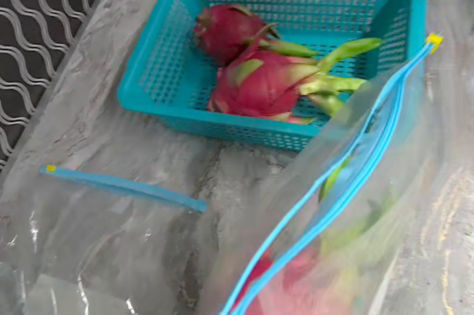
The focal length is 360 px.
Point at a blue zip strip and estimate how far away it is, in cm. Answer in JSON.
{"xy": [131, 187], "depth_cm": 51.6}
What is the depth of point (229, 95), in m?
0.45
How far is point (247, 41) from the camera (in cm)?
50.3
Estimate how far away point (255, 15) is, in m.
0.53
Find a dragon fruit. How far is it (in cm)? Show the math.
Position in the image: (263, 85)
Edges: (216, 86), (359, 78)
Apparent size = √((359 - 216)² + (86 - 78)²) = 143 px
Actual size ≈ 17.9 cm
Depth = focal length × actual size / apparent size = 360 × 17.9 / 143 = 45.1 cm
